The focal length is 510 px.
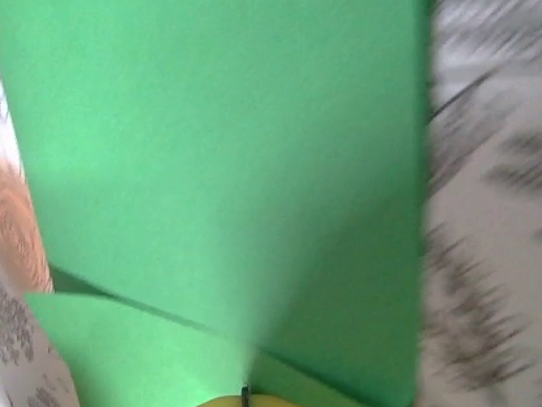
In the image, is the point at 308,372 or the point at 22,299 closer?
the point at 308,372

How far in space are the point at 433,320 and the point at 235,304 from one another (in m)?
0.034

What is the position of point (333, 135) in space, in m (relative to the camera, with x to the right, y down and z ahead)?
(0.008, -0.009, 0.066)

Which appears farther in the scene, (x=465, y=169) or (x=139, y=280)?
(x=139, y=280)

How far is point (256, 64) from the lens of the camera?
71 mm

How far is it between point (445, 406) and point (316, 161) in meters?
0.037

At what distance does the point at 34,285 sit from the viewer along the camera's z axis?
0.143 metres

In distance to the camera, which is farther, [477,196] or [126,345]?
[126,345]

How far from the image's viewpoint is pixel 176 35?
0.260 ft

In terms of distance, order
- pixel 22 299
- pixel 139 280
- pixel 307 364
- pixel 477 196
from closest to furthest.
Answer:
pixel 477 196 → pixel 307 364 → pixel 139 280 → pixel 22 299

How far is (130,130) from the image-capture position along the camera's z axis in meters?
0.092

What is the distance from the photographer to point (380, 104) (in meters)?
0.062

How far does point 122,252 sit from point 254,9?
0.058 m

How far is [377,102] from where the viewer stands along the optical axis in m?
0.062

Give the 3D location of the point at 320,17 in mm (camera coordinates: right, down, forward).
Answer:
(6, -23, 63)

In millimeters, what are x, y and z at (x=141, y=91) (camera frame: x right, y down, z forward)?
(-23, -19, 88)

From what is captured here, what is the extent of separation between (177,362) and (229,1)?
6.9 cm

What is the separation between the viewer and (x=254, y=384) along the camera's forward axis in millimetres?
89

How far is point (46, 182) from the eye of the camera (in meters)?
0.119

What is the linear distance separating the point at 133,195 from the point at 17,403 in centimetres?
13.4

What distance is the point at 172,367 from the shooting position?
0.104 metres

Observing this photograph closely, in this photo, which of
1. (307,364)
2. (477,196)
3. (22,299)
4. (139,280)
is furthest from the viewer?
(22,299)
